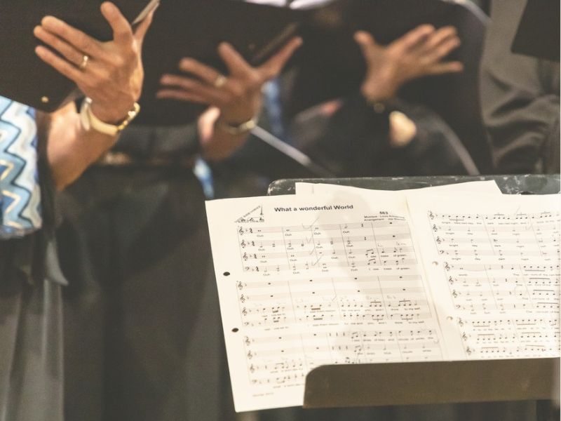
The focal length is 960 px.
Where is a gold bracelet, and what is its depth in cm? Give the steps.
Pixel: (236, 127)
Edges: (217, 127), (257, 125)
Span in the image = √((257 − 217)² + (127 − 125)²) = 40 px
Actual span ≈ 5.9 cm
Depth = focal length × actual span / span in the image = 960 × 5.9 / 40 = 141.6 cm
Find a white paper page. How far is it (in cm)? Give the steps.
Pixel: (316, 290)
Edges: (219, 296), (423, 283)
Span in the image = √((423 − 219)² + (296 − 283)²) = 204 px
Actual span ≈ 20.7 cm
Depth = focal length × actual span / span in the image = 960 × 20.7 / 204 = 97.4 cm
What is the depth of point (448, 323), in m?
0.971
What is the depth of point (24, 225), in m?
1.095
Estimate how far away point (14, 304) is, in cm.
111.7
